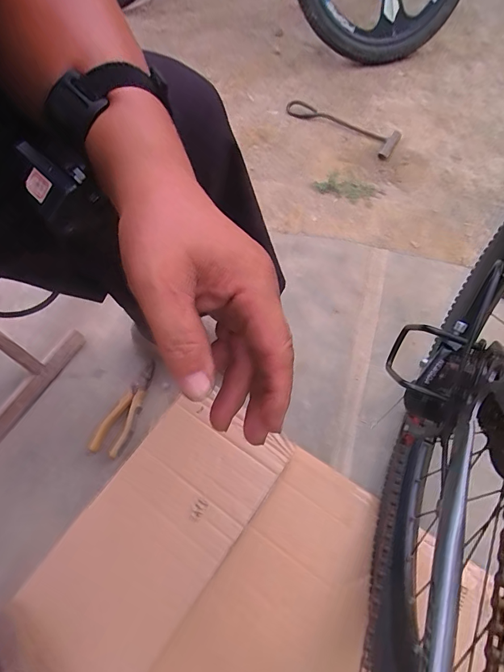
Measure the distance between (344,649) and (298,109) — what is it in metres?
1.138

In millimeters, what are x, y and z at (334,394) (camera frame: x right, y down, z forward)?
(137, 97, 690)

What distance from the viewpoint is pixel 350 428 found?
25.84 inches

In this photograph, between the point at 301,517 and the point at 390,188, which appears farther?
the point at 390,188

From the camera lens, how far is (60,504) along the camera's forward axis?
1.953 feet

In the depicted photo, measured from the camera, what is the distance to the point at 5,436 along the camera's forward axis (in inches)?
25.19

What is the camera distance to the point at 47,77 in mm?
253

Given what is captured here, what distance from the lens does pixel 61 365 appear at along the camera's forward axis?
705mm

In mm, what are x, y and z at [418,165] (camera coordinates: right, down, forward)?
(396, -407, 988)

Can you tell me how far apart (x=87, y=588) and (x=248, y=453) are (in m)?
0.263

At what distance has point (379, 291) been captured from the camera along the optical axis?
30.99 inches

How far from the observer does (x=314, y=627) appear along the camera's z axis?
50.2cm

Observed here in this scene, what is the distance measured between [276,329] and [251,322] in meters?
0.013

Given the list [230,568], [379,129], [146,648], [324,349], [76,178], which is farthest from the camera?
[379,129]

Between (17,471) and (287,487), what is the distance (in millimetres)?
403

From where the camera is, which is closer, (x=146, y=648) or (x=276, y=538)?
(x=146, y=648)

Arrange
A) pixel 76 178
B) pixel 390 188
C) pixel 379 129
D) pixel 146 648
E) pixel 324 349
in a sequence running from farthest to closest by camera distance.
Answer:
pixel 379 129, pixel 390 188, pixel 324 349, pixel 146 648, pixel 76 178

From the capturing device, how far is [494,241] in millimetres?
562

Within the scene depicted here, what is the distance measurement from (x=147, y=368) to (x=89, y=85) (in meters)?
0.520

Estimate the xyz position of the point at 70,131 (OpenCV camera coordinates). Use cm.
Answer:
(-10.6, -11.9, 24.2)

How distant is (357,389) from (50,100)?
0.580 metres

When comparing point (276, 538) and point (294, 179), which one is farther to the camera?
point (294, 179)

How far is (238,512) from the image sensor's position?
22.14 inches
